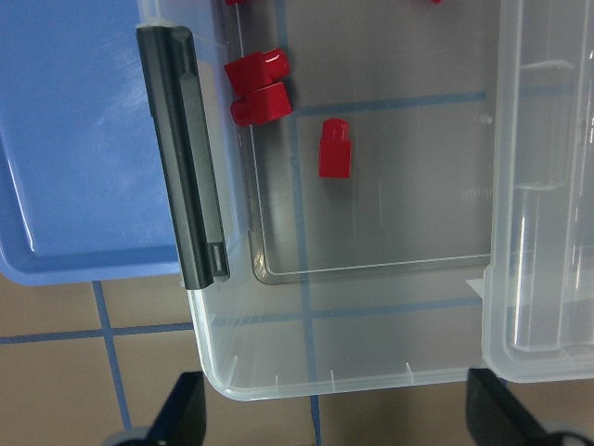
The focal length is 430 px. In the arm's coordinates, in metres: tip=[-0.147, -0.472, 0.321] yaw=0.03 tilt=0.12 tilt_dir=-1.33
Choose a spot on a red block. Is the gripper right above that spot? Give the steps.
Red block: at (335, 144)
Spot straight below the gripper: (305, 210)
Error right in the picture ≈ 0.029 m
Error up in the picture ≈ 0.073 m
Picture right, in the arm's axes = (cos(yaw), sin(yaw)) = (cos(0.03), sin(0.03)) = (1.000, 0.030)
Picture up, in the arm's axes = (-sin(yaw), cos(yaw)) = (-0.030, 1.000)
Move = error right * picture right + error up * picture up = 0.029 * (1.000, 0.030) + 0.073 * (-0.030, 1.000) = (0.027, 0.074) m
New position = tip + move = (-0.147, -0.472) + (0.027, 0.074) = (-0.120, -0.398) m
Distance to move = sqrt(0.027^2 + 0.074^2) = 0.079 m
Lined up (within 0.02 m)? 0.079 >= 0.02, so no
